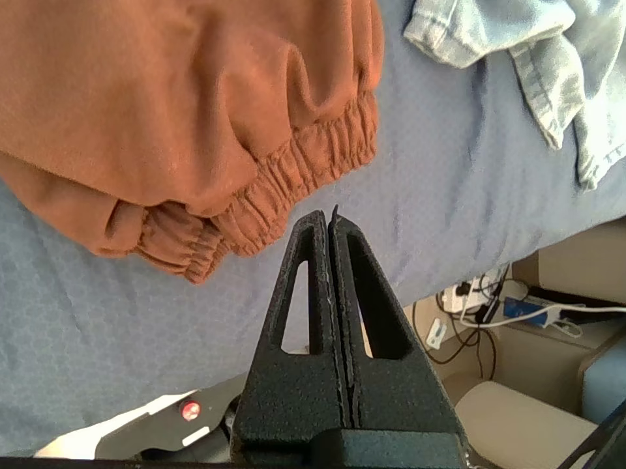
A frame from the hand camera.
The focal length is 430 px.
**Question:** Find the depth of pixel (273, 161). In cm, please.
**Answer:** Maybe 19.9cm.

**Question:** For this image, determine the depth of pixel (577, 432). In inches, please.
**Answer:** Pixel (577, 432) sits about 39.6in away.

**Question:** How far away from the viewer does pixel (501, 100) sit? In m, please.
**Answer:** Looks like 0.375m.

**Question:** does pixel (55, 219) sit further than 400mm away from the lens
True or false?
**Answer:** false

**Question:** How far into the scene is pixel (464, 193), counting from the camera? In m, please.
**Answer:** 0.366m, roughly.

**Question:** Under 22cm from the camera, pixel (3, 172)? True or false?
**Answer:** true

